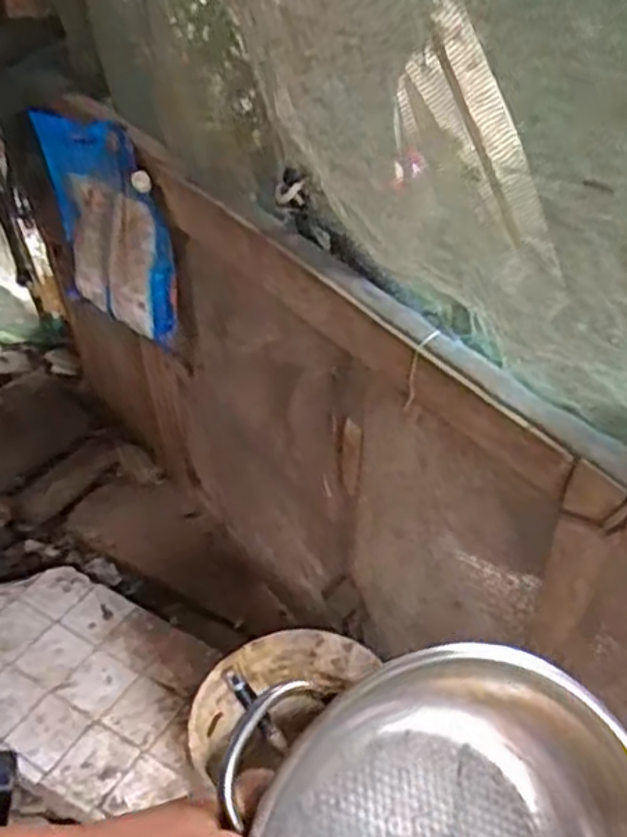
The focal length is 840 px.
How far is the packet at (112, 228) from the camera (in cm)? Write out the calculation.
Edge pixels: (30, 111), (169, 345)
Physical size ≈ 41.1 cm
Apparent size = √((169 - 30)² + (345 - 111)²) = 272 px
Distance from the camera = focal length × physical size / apparent size = 840 × 41.1 / 272 = 126.9 cm
